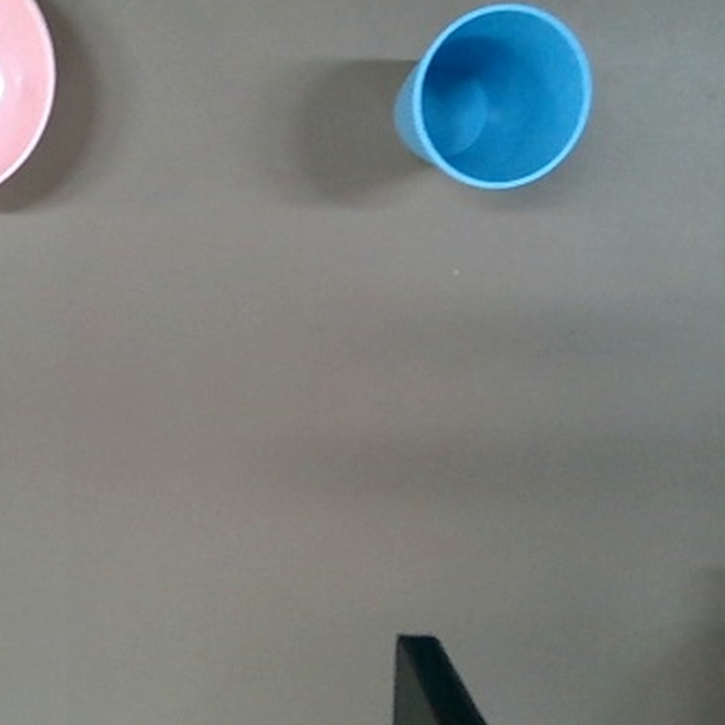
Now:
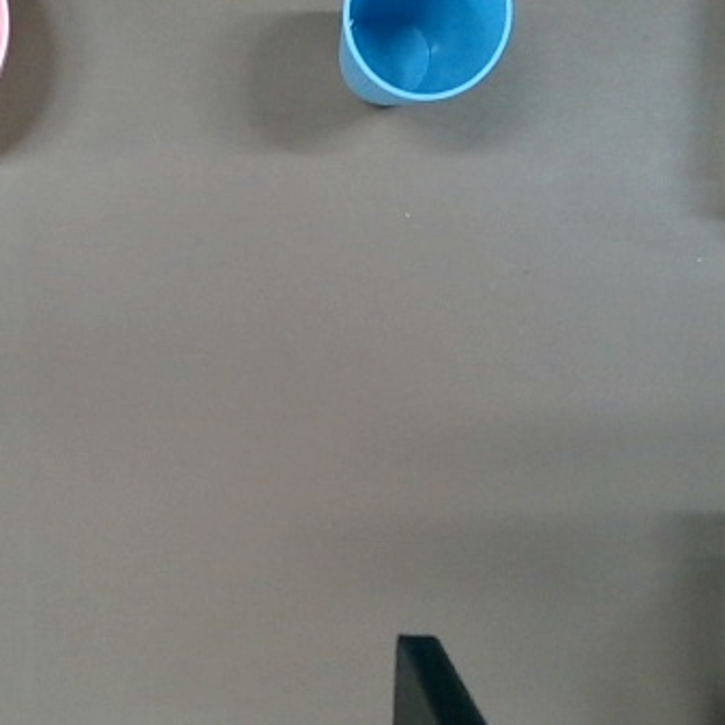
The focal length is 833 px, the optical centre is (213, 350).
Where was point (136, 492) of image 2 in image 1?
[171, 539]
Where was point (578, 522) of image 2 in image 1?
[607, 574]
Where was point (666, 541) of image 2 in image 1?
[692, 594]
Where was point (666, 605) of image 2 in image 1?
[687, 654]
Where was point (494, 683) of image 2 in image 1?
[515, 722]
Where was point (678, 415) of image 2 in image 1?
[714, 474]
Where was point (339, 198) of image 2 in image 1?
[387, 254]
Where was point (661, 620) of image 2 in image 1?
[682, 667]
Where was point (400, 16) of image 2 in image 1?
[460, 69]
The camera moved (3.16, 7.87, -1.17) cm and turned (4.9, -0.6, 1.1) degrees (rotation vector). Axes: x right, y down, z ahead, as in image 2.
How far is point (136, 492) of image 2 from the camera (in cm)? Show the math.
Same point in image 1: (171, 539)
Lens distortion: small
With the camera's turn undone = (171, 539) rotated by (-4.9, 0.6, -1.1) degrees = (183, 616)
Parallax in y = 616 - 492 = 124 px
Pixels from centre = 616 - 350 = 266 px
Depth = (focal length * move down - pixels from centre * move ahead) / parallax = (833 * 7.87 - 266 * (-1.17)) / 124 = (6555.71 - (-311.22)) / 124 = 6866.93 / 124 = 55.4 cm
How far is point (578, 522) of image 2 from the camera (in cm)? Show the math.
Same point in image 1: (607, 574)
Lens distortion: small
With the camera's turn undone = (607, 574) rotated by (-4.9, 0.6, -1.1) degrees = (634, 646)
Parallax in y = 646 - 522 = 124 px
Pixels from centre = 646 - 350 = 296 px
Depth = (focal length * move down - pixels from centre * move ahead) / parallax = (833 * 7.87 - 296 * (-1.17)) / 124 = (6555.71 - (-346.32)) / 124 = 6902.03 / 124 = 55.7 cm
